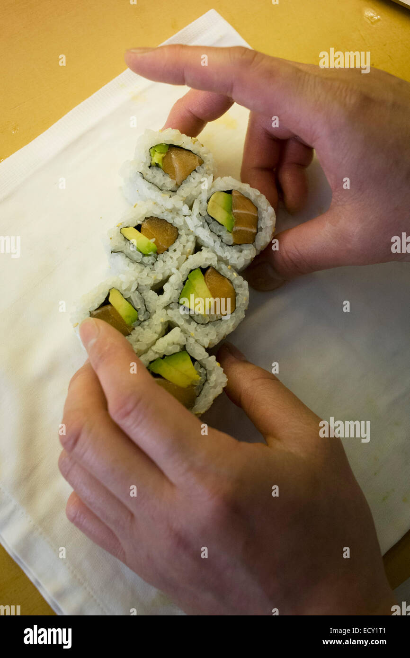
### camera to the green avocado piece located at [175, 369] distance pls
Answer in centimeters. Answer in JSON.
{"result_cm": 23.9}

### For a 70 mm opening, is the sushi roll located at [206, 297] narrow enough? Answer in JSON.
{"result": true}

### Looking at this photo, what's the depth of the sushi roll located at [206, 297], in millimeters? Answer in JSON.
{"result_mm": 252}

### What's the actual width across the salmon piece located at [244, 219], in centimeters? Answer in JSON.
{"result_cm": 1.0}

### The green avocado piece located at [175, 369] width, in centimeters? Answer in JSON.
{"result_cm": 1.4}

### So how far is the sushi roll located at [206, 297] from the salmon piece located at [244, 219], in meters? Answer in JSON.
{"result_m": 0.041}

